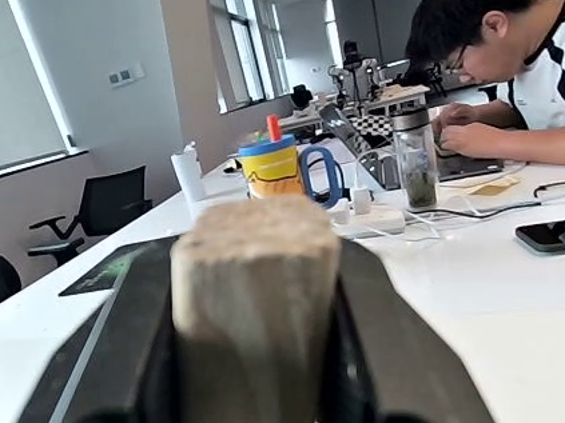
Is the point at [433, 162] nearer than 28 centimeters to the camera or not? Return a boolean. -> False
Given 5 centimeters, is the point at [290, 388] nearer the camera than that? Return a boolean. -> False
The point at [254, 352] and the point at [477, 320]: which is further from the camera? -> The point at [477, 320].
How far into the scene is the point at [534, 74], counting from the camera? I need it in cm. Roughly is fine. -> 89 centimeters.
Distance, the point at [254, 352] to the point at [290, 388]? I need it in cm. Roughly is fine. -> 1 centimeter.
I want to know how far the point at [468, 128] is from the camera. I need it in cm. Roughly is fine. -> 85 centimeters.
